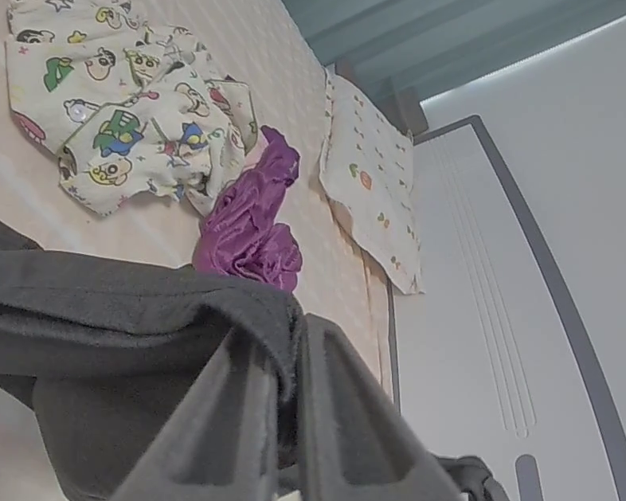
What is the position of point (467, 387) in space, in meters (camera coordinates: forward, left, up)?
(0.899, -0.329, -0.307)

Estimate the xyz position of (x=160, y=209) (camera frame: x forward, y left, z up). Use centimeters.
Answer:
(45.9, 17.3, 4.1)

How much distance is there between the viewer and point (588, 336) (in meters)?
0.83

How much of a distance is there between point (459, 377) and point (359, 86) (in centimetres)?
130.1

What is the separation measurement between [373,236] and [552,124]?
81.2 centimetres

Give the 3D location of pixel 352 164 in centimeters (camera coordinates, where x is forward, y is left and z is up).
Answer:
(100.0, -9.8, 20.6)

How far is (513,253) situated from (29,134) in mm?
1072

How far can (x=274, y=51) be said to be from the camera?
37.24 inches

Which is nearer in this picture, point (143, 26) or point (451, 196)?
point (143, 26)

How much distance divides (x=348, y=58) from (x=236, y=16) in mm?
989

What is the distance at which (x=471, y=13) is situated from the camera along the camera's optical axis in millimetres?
1470

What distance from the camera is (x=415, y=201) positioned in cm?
133.5

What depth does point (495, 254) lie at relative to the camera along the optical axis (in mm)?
1076

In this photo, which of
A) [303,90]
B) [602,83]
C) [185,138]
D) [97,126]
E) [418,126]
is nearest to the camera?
[97,126]

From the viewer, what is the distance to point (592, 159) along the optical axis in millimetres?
1101

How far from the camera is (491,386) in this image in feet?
2.87

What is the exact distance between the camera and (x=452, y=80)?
5.641 feet

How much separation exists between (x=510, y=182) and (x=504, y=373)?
59.2 centimetres

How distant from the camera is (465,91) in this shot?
1663mm

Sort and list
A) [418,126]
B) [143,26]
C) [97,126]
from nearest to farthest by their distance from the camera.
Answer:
[97,126] → [143,26] → [418,126]

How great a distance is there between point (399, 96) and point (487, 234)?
867 mm

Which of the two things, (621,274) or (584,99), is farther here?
(584,99)

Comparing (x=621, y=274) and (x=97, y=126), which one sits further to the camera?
(x=621, y=274)
